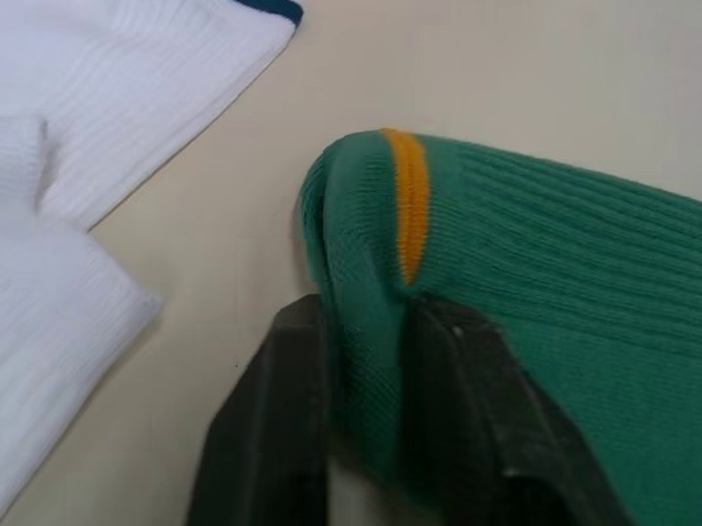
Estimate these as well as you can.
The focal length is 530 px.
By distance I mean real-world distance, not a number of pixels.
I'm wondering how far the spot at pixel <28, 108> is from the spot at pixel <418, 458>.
approx 12.7 cm

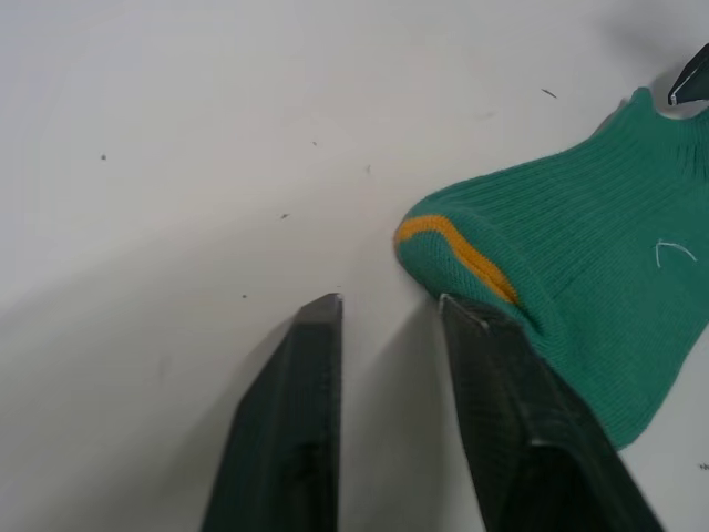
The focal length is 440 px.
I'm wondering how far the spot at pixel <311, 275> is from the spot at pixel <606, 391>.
approx 7.6 cm

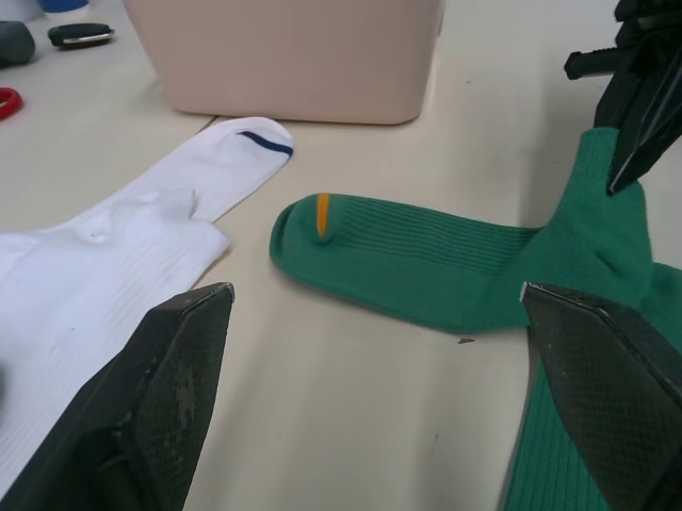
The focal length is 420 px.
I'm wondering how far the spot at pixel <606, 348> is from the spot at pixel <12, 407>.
approx 22.7 cm

